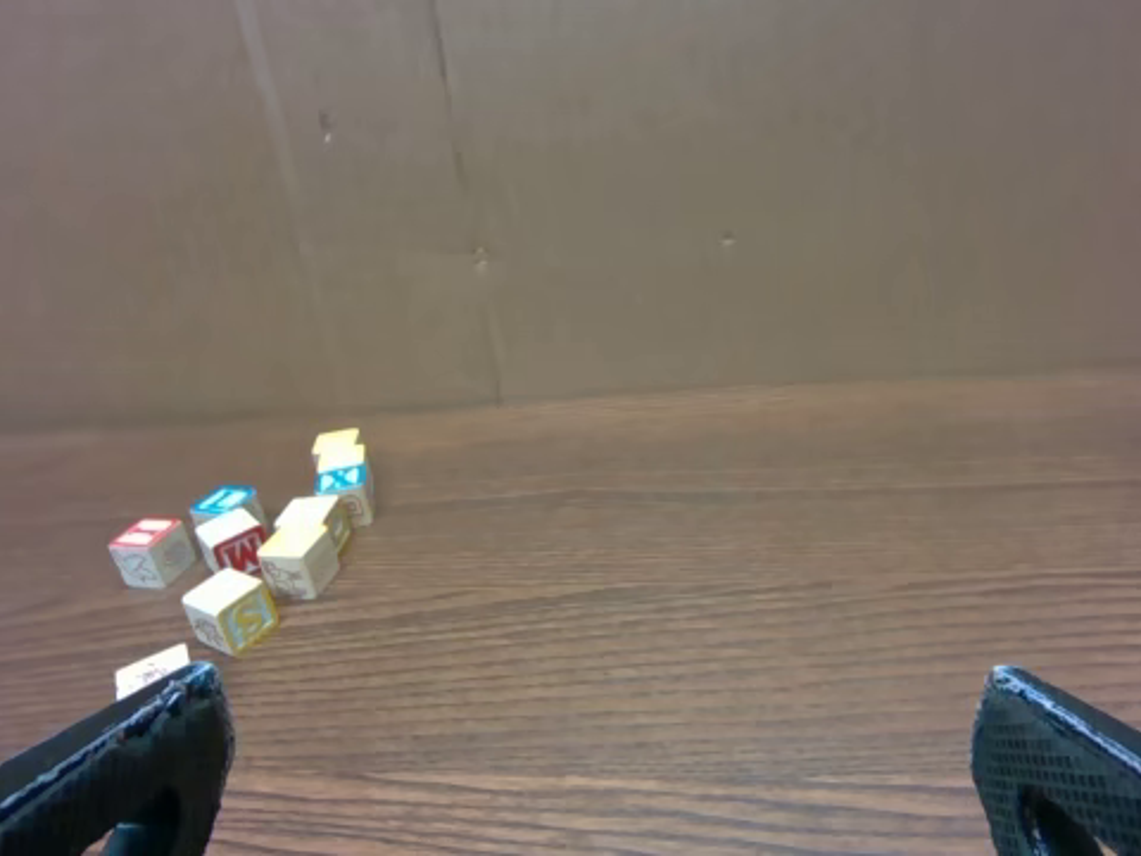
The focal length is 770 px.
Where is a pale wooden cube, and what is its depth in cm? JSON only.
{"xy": [231, 607], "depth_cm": 38.8}
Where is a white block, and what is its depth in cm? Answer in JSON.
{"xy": [231, 536], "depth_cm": 44.5}
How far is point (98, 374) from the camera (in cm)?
70.0
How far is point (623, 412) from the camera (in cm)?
61.0
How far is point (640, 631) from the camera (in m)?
0.377
